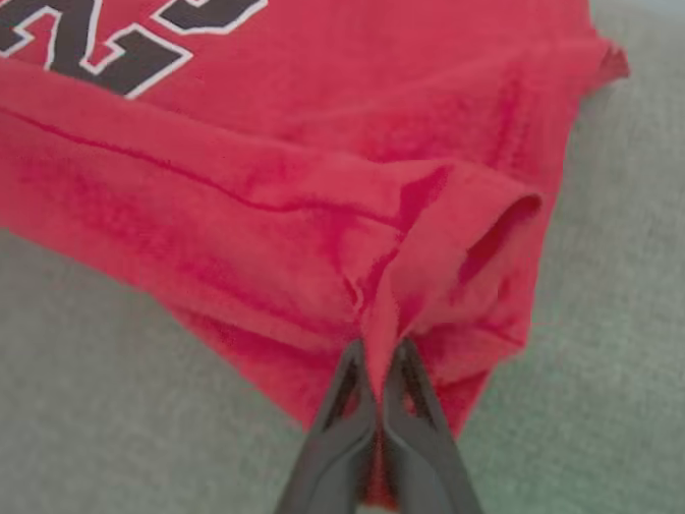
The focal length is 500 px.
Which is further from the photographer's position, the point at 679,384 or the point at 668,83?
the point at 668,83

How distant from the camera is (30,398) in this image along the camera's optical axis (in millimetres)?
144

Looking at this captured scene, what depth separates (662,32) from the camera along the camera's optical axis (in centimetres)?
18.6

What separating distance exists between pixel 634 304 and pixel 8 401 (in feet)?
0.596

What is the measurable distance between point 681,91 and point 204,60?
168mm

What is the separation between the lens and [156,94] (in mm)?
166

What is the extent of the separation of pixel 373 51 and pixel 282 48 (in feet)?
0.102

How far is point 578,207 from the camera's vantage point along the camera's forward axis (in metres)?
0.155

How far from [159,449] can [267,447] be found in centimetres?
2.9

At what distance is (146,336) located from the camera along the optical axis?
0.483 feet

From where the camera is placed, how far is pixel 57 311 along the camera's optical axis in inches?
6.01

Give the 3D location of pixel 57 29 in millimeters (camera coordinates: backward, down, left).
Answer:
(-182, -81, 101)

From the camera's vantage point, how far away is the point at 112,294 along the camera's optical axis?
0.153m

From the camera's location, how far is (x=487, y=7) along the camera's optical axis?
16.4 cm

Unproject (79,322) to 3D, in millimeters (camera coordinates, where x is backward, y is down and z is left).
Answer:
(-151, 19, 77)

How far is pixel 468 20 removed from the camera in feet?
0.540

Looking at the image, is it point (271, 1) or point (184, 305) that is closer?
point (184, 305)

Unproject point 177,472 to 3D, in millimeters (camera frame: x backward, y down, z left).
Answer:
(-133, 57, 43)

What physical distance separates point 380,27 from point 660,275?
120 mm

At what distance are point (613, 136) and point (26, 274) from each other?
7.66 inches
